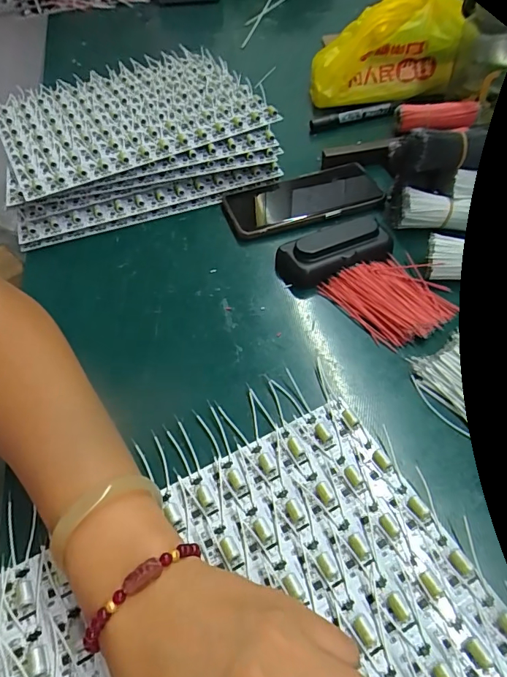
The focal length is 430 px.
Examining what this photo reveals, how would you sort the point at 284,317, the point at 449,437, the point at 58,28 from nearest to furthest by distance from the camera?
the point at 449,437, the point at 284,317, the point at 58,28

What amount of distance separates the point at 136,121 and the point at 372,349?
381 millimetres

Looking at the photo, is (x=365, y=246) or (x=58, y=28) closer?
(x=365, y=246)

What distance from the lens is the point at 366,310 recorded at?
370mm

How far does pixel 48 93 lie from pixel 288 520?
1.999 feet

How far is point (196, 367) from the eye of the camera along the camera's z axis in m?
0.35

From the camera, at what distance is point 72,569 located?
21.2 centimetres

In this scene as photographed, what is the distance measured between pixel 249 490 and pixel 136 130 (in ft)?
1.38

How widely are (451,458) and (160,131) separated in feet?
1.45

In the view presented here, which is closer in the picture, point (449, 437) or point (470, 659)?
point (470, 659)

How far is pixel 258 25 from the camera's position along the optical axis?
829 mm

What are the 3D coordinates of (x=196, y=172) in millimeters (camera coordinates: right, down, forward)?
(-63, -182, 475)

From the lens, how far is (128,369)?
0.34 m

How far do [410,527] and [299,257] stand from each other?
235 millimetres

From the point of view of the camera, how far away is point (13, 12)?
937 millimetres

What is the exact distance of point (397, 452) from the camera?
0.963ft

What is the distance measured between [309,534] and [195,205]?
35.8 cm

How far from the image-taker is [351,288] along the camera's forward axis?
1.259 feet

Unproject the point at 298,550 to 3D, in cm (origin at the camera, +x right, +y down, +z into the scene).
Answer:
(2.7, 12.6, 25.9)

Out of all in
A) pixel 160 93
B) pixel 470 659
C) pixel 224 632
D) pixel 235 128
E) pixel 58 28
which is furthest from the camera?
pixel 58 28

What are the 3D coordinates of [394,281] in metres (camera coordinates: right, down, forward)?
(0.126, -0.051, 0.386)

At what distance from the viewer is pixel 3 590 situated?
9.92 inches

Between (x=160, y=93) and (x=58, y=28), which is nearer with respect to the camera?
(x=160, y=93)
